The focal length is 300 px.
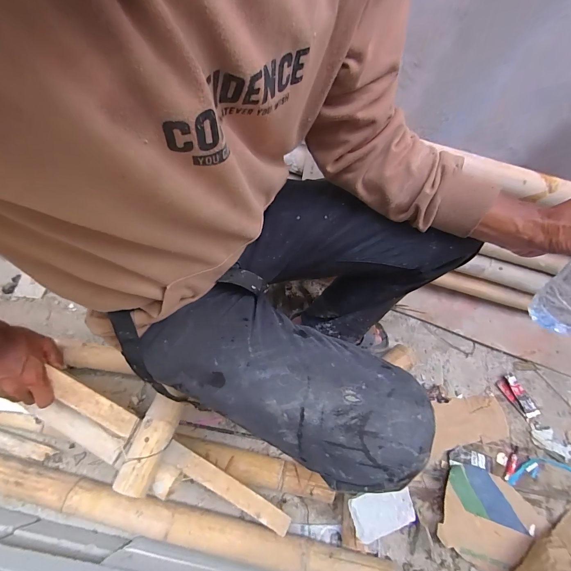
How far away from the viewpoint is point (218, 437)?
70.9cm

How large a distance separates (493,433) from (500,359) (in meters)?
0.190

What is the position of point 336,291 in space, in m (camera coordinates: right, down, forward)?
(0.103, 0.011, 0.609)

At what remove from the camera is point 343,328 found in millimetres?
648

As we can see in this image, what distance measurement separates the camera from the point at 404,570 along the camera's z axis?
0.614m

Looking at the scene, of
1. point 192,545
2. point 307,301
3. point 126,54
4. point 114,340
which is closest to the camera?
point 126,54

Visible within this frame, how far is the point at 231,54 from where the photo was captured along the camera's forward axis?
0.176 m

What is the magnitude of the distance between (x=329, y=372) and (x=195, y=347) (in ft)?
0.521

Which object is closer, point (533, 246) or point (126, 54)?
point (126, 54)

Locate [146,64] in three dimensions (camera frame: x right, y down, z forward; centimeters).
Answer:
(-6.3, -10.1, 13.8)

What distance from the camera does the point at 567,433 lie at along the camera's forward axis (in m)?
0.741

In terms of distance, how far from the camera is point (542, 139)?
64.1 centimetres

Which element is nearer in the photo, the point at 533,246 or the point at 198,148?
the point at 198,148

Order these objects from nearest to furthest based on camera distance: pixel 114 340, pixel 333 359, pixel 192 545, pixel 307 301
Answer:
pixel 333 359, pixel 114 340, pixel 192 545, pixel 307 301

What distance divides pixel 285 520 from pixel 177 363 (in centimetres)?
45.3

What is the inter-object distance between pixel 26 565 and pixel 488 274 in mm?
1036

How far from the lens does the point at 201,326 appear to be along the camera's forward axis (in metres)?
0.371

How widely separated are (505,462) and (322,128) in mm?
832

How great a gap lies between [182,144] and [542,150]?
0.813 metres

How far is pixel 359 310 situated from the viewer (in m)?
0.604

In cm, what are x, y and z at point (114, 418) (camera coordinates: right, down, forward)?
(-28.4, 22.2, 50.4)

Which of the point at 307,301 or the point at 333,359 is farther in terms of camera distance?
the point at 307,301

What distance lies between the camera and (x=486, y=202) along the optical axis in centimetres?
35.5
